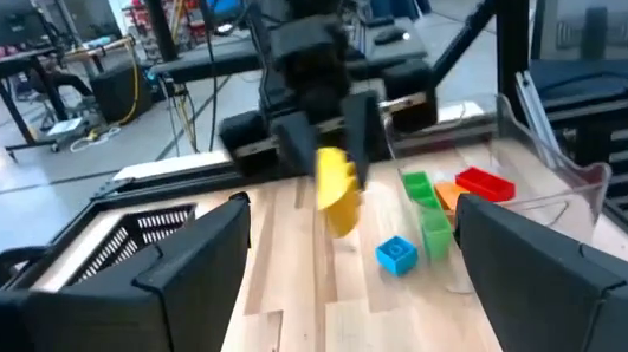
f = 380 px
Move the jaws to point at the small blue brick at (395, 252): how far each way?
a) left by 2.7in / down by 7.7in
b) right by 2.7in / down by 7.7in
c) right by 2.7in / up by 7.7in
d) left by 2.7in / up by 7.7in
Answer: b
How far forward is the small blue brick at (395, 252), measured from the fingertips along where the gripper points?
a) 9.9in
b) 17.3in
Answer: a
